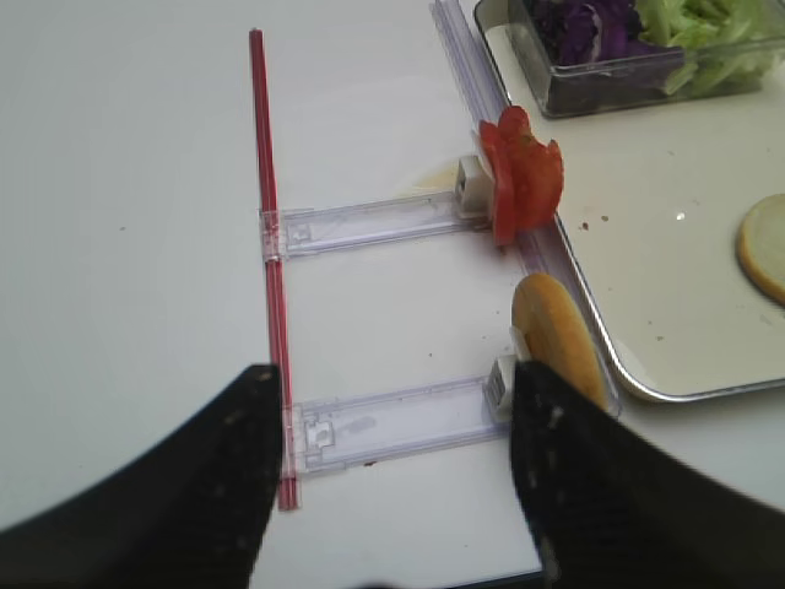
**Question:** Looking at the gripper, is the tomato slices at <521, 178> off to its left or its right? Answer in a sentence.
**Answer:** The answer is right.

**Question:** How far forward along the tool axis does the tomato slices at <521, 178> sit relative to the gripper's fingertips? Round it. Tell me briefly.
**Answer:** Roughly 26cm ahead of the tips.

